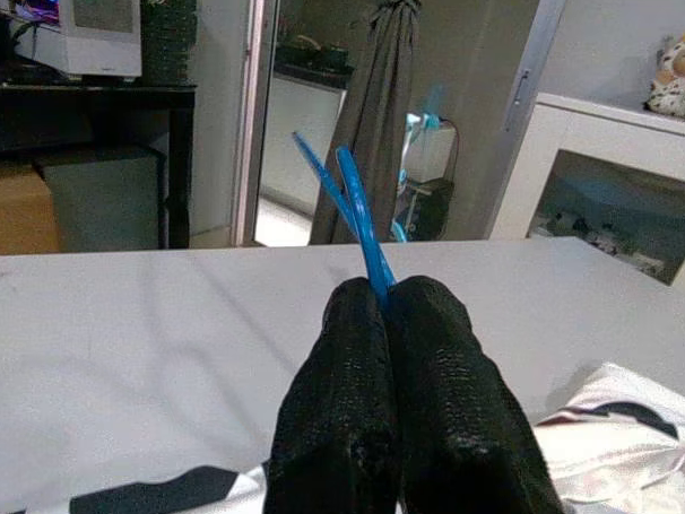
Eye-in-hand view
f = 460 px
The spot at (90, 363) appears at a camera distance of 27.7 centimeters.
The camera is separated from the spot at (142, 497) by 19.0 centimeters.
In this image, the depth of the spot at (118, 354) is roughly 28.8 centimeters.
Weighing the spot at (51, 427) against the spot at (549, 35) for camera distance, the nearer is the spot at (51, 427).
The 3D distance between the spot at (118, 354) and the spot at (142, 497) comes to 12.0 centimeters.
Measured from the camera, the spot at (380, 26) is 109.8 centimeters away.
